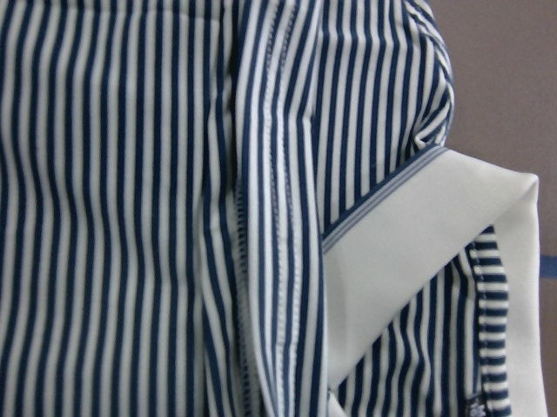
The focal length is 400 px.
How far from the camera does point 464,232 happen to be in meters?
0.159

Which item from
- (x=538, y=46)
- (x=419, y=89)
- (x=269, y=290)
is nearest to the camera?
(x=269, y=290)

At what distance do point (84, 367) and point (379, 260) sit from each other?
112 mm

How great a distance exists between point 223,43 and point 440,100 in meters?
0.092

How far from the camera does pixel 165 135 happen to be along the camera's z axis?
0.488 feet

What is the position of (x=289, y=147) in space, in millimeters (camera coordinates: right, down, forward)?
(4, -23, 155)

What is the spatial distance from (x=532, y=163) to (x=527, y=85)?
0.122ft

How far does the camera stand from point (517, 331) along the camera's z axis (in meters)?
0.161

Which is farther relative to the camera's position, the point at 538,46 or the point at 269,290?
the point at 538,46

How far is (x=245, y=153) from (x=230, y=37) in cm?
4.8

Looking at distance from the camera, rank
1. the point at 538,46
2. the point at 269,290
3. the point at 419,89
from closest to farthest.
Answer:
1. the point at 269,290
2. the point at 419,89
3. the point at 538,46

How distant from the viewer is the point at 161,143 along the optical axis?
14.8 centimetres

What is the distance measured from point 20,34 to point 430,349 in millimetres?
194

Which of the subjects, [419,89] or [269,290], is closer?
[269,290]

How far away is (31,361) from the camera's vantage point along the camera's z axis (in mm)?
134

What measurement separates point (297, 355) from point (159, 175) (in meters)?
0.083

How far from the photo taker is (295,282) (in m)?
0.148

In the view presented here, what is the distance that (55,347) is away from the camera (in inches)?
5.35

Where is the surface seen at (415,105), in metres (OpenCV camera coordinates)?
(0.056, -0.042, 0.166)

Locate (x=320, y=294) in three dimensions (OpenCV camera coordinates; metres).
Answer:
(0.015, 0.033, 0.149)

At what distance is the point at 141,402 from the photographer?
0.137 meters

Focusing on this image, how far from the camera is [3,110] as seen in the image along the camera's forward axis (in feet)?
0.464

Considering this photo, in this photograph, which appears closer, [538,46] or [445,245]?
[445,245]
